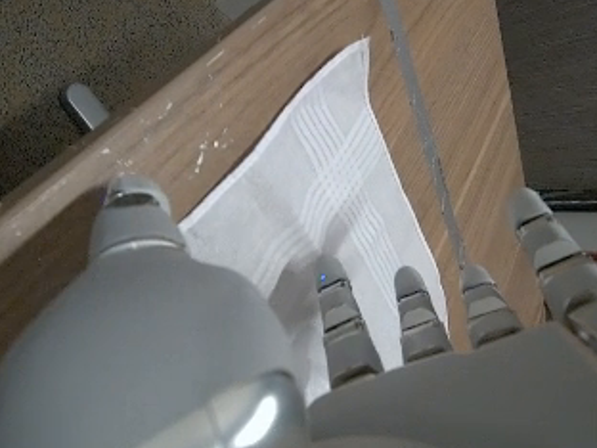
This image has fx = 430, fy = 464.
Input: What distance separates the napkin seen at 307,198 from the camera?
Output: About 214 mm.
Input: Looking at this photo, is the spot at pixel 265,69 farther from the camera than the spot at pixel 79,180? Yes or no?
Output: Yes.
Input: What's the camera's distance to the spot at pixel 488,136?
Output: About 437 mm.
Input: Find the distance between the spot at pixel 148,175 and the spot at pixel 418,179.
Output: About 216 mm.
